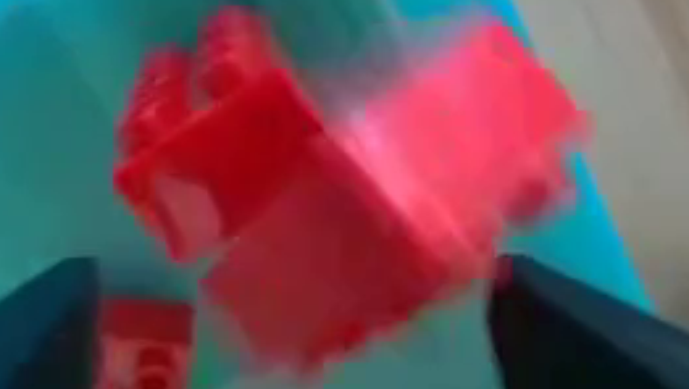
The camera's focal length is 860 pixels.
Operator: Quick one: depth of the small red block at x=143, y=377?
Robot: The distance from the camera to the small red block at x=143, y=377 is 7.8 in.
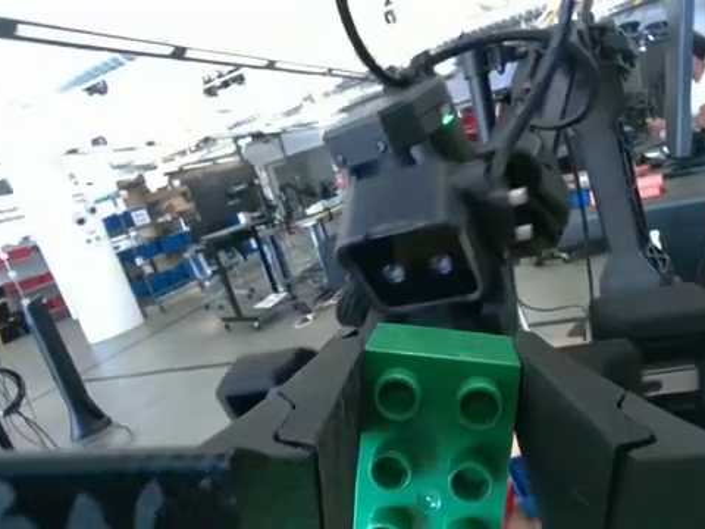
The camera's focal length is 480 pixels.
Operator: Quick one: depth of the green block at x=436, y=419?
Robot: The distance from the camera to the green block at x=436, y=419 is 3.5 in.
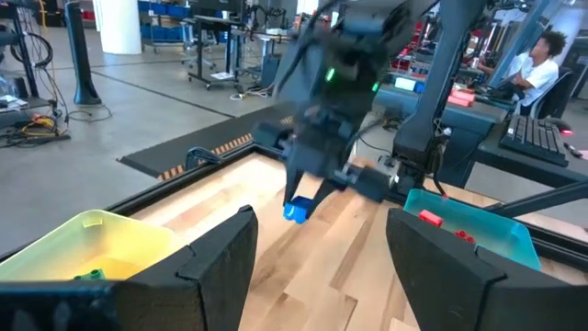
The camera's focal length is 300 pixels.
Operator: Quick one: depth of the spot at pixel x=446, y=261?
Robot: The distance from the camera to the spot at pixel x=446, y=261 is 2.8 in.
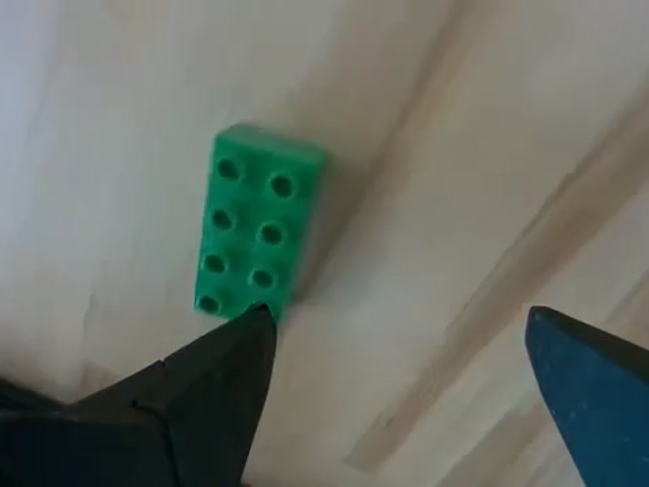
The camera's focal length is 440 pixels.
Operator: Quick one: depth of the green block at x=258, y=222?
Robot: The distance from the camera to the green block at x=258, y=222 is 5.0 in.
